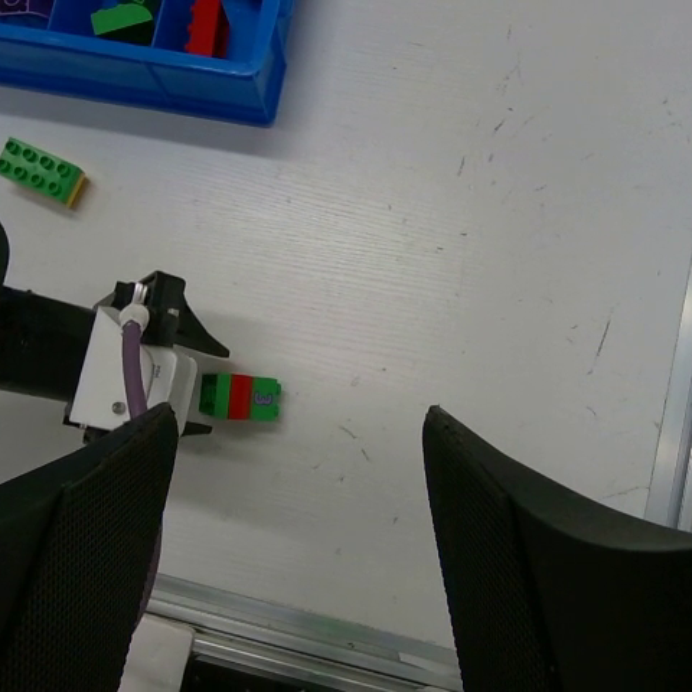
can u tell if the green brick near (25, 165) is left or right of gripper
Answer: Left.
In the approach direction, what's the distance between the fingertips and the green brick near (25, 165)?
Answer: 12 inches.
